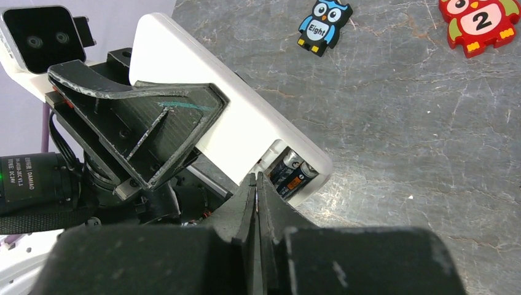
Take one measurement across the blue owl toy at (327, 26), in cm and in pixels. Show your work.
Physical span ≈ 4.9 cm
Endpoints: (308, 16), (339, 33)
Apparent span = √((339 - 308)² + (33 - 16)²) = 35 px
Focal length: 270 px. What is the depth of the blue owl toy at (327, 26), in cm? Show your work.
Depth = focal length × physical span / apparent span = 270 × 4.9 / 35 = 37.8 cm
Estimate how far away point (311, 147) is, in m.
0.134
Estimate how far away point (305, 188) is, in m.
0.142
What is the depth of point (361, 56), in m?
0.335
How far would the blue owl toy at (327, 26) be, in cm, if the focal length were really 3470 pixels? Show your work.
Depth = focal length × physical span / apparent span = 3470 × 4.9 / 35 = 485.8 cm
